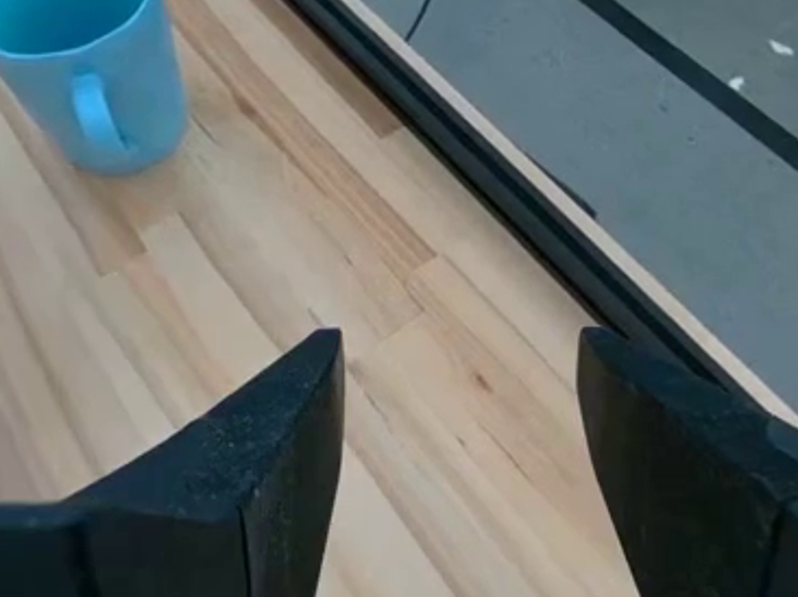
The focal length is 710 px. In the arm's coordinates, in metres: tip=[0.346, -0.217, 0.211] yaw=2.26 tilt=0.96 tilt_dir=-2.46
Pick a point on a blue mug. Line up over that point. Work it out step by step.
Blue mug: pixel (62, 11)
Where the gripper would land: (431, 577)
Offset right in the picture ≈ -0.192 m
Offset up in the picture ≈ 0.256 m
Picture right, in the arm's axes = (cos(yaw), sin(yaw)) = (cos(2.26), sin(2.26)) = (-0.636, 0.772)
Picture up, in the arm's axes = (-sin(yaw), cos(yaw)) = (-0.772, -0.636)
Move = offset right * picture right + offset up * picture up = -0.192 * (-0.636, 0.772) + 0.256 * (-0.772, -0.636) = (-0.076, -0.311) m
Goal = tip + move = (0.346, -0.217) + (-0.076, -0.311) = (0.270, -0.528) m
Length of the move = sqrt((-0.076)^2 + (-0.311)^2) = 0.320 m
Lined up already (within 0.02 m)? 0.320 >= 0.02, so no
